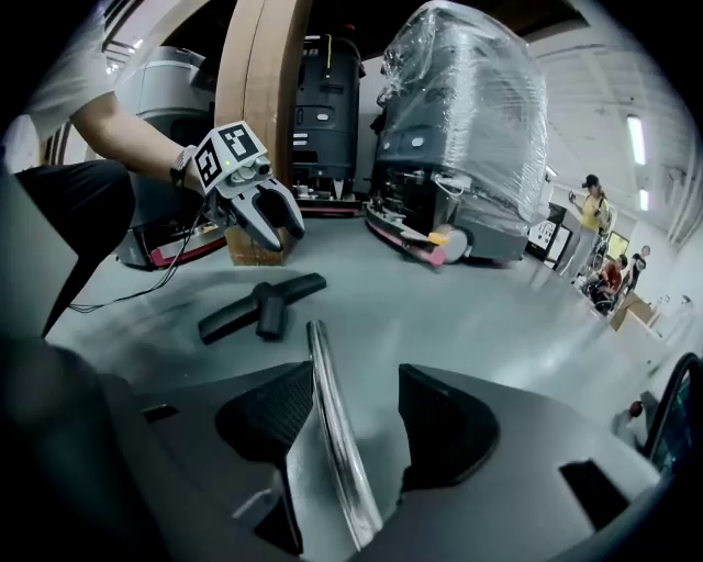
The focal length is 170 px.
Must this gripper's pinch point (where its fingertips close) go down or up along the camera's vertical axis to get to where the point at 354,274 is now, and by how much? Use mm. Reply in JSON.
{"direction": "up", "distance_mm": 75}

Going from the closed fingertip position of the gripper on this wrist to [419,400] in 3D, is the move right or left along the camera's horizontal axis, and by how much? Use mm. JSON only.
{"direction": "right", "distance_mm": 38}

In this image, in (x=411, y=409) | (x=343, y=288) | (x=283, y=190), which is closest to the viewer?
(x=411, y=409)

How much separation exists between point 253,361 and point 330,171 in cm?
92.0

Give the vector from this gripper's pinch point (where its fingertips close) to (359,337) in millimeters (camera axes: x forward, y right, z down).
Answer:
(170, 17, 40)

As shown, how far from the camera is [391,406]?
18.5 centimetres

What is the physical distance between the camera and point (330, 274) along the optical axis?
16.80 inches

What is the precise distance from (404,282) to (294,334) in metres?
0.307

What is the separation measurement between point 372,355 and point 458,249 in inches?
20.59

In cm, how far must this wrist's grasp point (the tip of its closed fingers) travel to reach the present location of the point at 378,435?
14.1

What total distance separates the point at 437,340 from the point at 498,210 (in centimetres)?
56.1

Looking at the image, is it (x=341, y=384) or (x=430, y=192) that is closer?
(x=341, y=384)

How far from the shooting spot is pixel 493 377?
0.714 feet

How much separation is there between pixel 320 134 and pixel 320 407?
1.050 metres

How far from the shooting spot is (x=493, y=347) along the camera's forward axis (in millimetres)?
274

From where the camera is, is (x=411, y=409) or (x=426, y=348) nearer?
(x=411, y=409)

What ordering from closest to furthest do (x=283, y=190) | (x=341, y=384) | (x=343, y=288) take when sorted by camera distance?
(x=341, y=384), (x=283, y=190), (x=343, y=288)

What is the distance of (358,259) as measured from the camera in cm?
51.9

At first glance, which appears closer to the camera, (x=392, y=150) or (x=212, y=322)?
(x=212, y=322)

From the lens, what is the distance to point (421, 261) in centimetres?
56.8

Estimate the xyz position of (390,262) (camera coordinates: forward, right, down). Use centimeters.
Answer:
(52.9, 12.0, -6.6)

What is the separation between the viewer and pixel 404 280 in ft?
1.469

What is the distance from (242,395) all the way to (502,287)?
75.5cm

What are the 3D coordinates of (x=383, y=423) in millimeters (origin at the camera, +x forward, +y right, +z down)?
(167, 37, 173)

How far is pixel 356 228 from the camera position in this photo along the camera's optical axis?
0.803 meters

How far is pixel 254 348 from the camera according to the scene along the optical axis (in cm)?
22.9

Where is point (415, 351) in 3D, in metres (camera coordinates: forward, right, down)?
(0.261, 0.105, 0.117)
